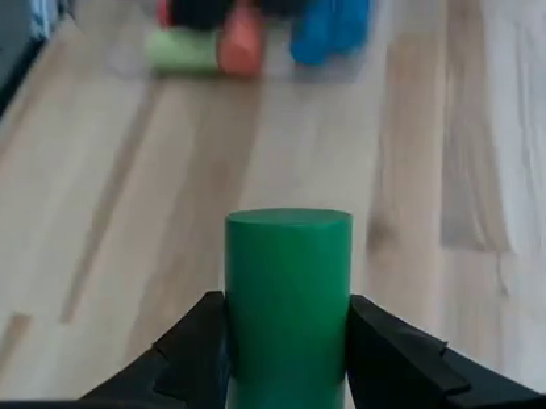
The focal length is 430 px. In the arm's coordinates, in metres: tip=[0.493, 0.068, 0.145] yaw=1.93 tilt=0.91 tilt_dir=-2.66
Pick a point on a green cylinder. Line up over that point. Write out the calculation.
Green cylinder: at (287, 243)
Going straight down, the gripper lands at: (290, 312)
Gap right in the picture ≈ 0.002 m
Gap up in the picture ≈ 0.005 m
Picture right, in the arm's axes = (cos(yaw), sin(yaw)) = (cos(1.93), sin(1.93)) = (-0.352, 0.936)
Picture up, in the arm's axes = (-sin(yaw), cos(yaw)) = (-0.936, -0.352)
Move = gap right · picture right + gap up · picture up = 0.002 · (-0.352, 0.936) + 0.005 · (-0.936, -0.352) = (-0.005, 0.000) m
Goal = tip + move = (0.493, 0.068) + (-0.005, 0.000) = (0.488, 0.068) m
Distance to move = √((-0.005)² + 0.000²) = 0.005 m
Lined up before the move (within 0.02 m)? 0.005 < 0.02, so yes
